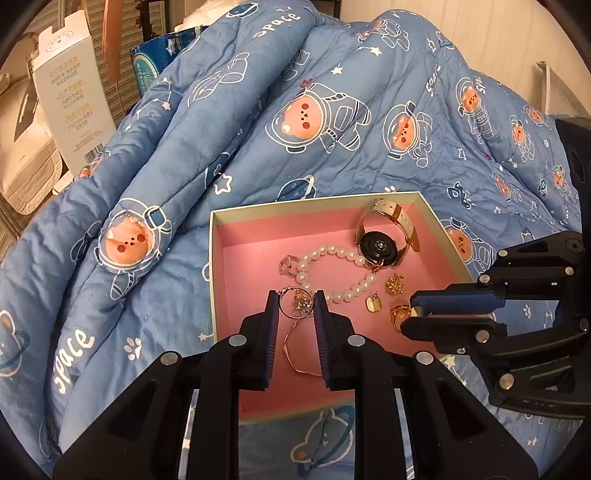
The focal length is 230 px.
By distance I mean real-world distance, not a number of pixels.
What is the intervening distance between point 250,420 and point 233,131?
0.223m

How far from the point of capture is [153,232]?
0.536 feet

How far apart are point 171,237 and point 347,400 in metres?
0.184

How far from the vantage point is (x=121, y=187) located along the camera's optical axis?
159 millimetres

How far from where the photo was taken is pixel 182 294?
16.8cm

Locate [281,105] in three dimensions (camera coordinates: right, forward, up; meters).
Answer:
(-0.015, 0.226, 0.151)

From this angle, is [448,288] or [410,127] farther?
[410,127]

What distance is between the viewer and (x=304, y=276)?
0.188 m

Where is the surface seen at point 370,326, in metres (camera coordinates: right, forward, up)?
(0.063, 0.170, -0.072)

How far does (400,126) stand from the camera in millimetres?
243

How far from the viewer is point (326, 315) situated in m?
0.098

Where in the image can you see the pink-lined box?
[441, 225]

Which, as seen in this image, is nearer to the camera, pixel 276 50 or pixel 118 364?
pixel 118 364

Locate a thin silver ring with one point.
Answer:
(290, 308)

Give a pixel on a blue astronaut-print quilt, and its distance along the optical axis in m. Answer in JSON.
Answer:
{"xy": [148, 207], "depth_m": 0.158}

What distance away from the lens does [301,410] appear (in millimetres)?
94

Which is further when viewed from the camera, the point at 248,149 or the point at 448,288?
the point at 248,149

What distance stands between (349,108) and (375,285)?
17.7 centimetres

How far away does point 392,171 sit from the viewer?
26.8cm

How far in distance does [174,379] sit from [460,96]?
0.472 m
